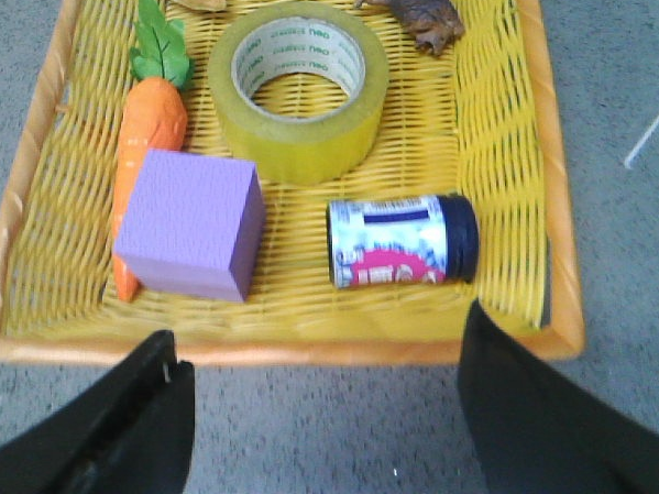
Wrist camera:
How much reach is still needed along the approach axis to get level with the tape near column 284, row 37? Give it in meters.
About 0.280 meters along the axis.
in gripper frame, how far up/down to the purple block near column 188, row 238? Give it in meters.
It's 0.034 meters down.
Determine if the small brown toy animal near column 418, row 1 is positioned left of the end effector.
no
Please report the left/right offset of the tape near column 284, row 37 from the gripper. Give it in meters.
Maybe 0.023 meters left.
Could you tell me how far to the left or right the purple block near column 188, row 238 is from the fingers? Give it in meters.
About 0.065 meters left.
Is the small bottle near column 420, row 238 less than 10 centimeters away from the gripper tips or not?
no
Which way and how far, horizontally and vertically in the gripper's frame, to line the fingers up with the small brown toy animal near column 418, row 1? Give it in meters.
Shift 0.068 meters right and 0.078 meters up.
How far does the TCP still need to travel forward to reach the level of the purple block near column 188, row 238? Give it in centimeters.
15.1 centimeters from the fingertips.
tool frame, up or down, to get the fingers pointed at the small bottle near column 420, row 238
It's down in the gripper's frame.
